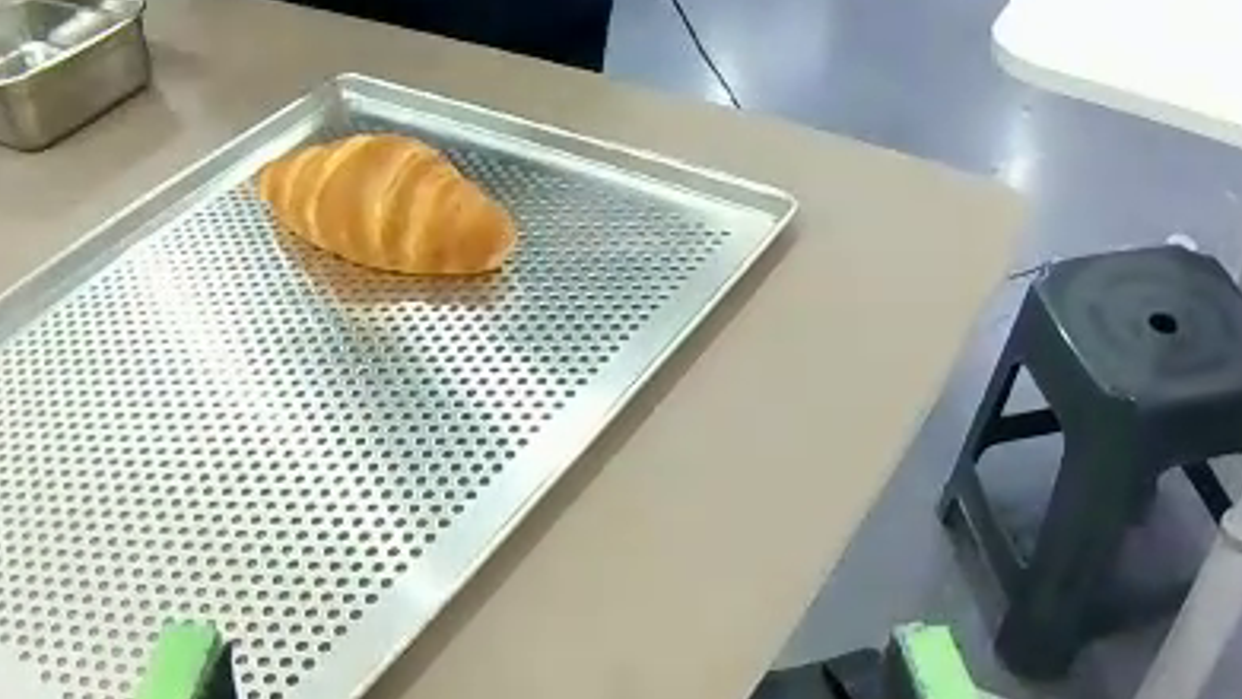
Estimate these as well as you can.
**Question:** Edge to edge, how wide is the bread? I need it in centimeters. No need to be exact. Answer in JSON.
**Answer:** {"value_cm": 6}

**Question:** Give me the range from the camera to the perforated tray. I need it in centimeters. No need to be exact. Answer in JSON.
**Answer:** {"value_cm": 46}

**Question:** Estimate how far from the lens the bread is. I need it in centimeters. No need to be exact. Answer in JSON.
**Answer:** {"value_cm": 52}

